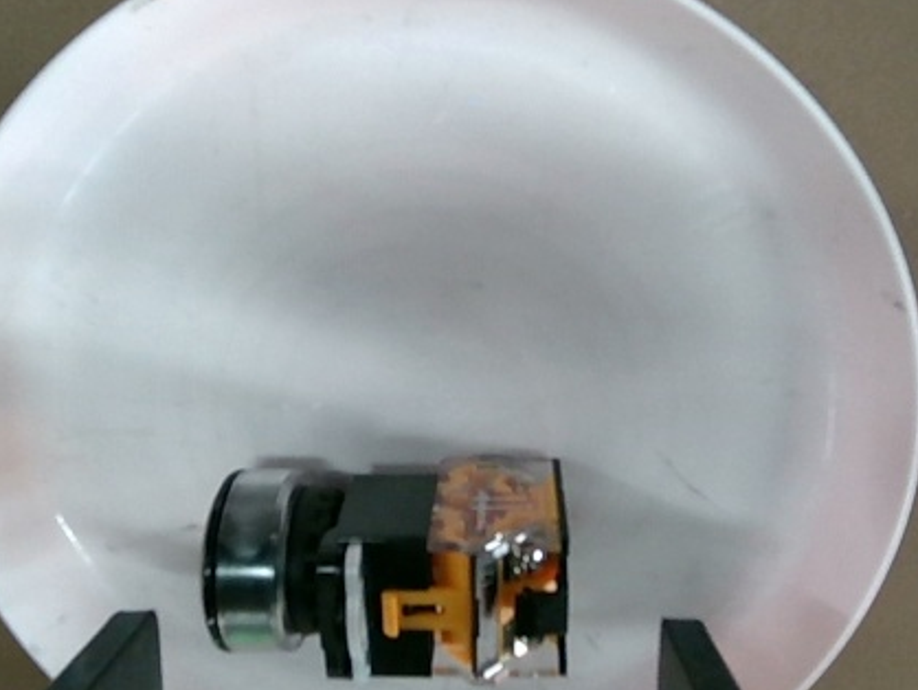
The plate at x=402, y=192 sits 9 centimeters from the gripper's fingertips.
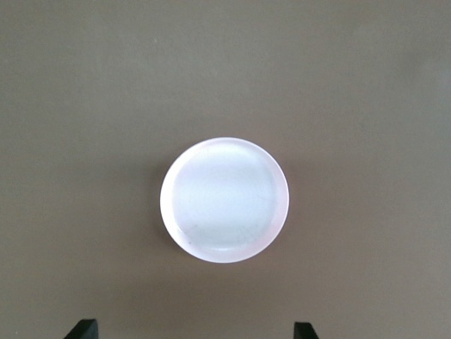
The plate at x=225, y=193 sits 34 centimeters from the gripper's fingertips.
